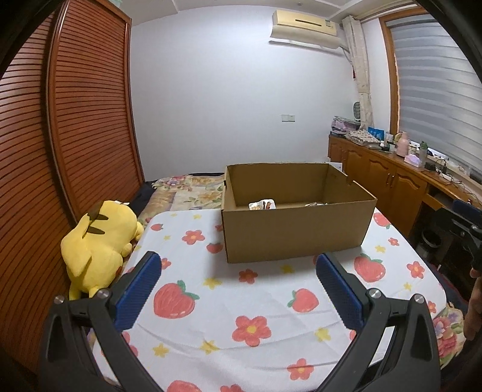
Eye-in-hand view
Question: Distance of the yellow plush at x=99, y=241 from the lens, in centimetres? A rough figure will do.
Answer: That's 51 centimetres.

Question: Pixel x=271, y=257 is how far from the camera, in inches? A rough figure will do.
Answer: Roughly 13 inches.

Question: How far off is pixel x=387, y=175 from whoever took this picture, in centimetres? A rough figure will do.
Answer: 122 centimetres or so.

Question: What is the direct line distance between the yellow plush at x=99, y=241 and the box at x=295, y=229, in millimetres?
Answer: About 633 millimetres.

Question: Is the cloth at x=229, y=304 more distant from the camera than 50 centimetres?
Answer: No.

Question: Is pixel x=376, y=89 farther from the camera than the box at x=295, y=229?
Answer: Yes.

